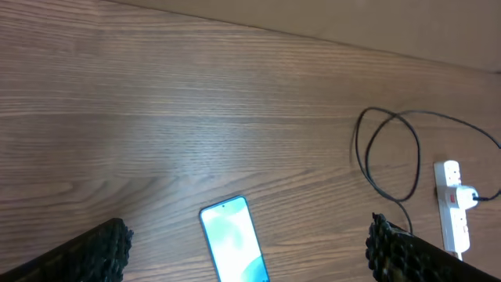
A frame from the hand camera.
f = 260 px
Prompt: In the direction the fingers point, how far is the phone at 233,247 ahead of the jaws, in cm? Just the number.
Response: 21

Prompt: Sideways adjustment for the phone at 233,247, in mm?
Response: left by 27

